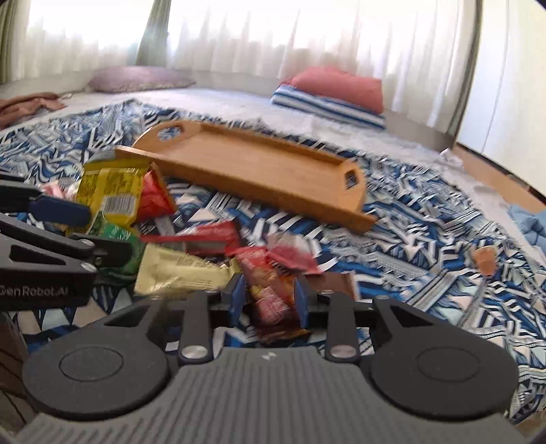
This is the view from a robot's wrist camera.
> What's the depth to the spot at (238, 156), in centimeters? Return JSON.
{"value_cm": 43.6}
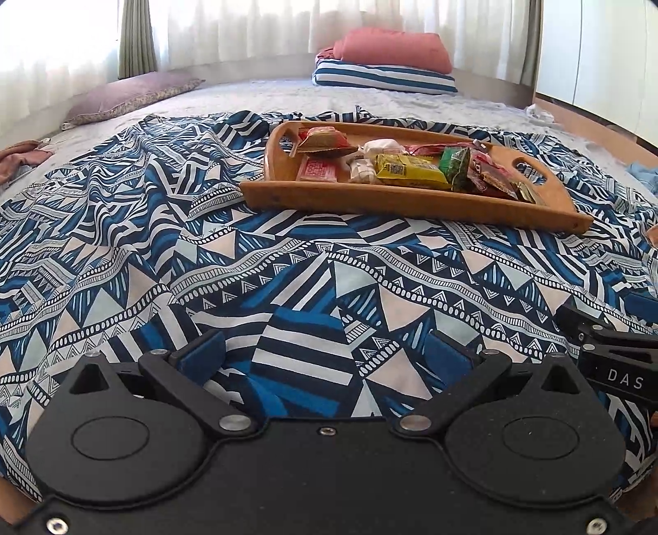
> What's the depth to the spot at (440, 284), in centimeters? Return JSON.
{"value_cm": 19.1}
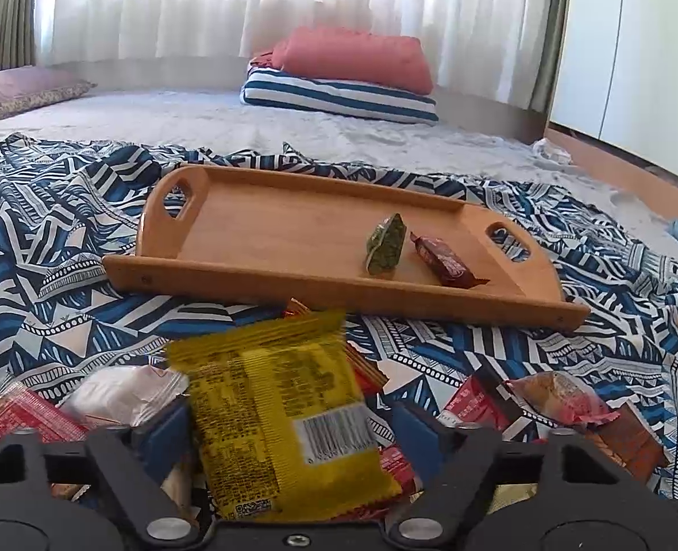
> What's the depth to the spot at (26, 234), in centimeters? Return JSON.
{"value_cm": 27.5}
